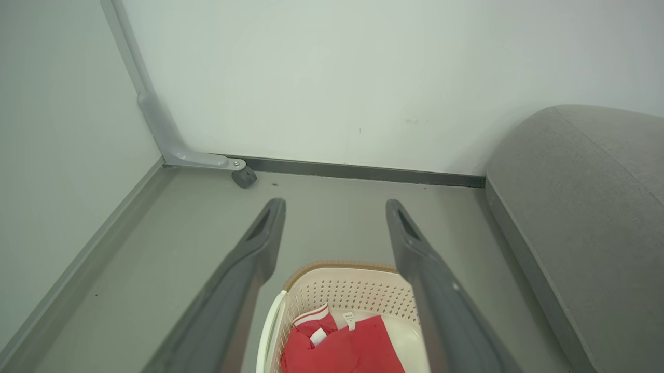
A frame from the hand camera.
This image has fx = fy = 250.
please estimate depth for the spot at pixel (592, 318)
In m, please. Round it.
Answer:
0.39
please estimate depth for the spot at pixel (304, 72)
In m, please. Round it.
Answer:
0.55
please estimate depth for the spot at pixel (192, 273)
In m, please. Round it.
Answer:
0.52
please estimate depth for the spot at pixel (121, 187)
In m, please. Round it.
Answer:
0.53
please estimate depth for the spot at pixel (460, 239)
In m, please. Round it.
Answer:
0.66
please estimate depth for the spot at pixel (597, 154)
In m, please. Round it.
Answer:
0.43
